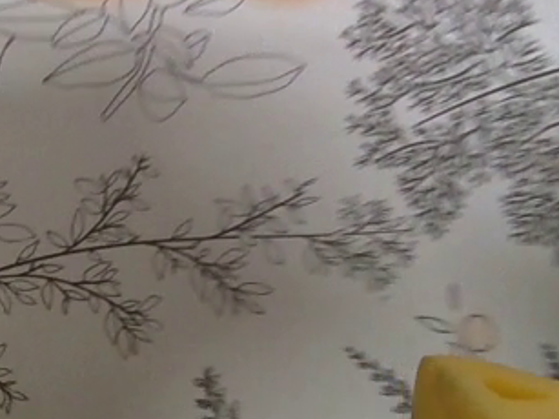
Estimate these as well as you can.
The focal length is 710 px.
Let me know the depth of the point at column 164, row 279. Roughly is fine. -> Maybe 13 centimeters.
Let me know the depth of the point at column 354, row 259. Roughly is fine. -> Maybe 14 centimeters.
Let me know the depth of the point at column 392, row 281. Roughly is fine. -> Maybe 15 centimeters.
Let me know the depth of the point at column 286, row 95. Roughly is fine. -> Maybe 14 centimeters.
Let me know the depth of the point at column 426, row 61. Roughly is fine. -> Maybe 15 centimeters.
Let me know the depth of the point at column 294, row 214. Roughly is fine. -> Maybe 14 centimeters.
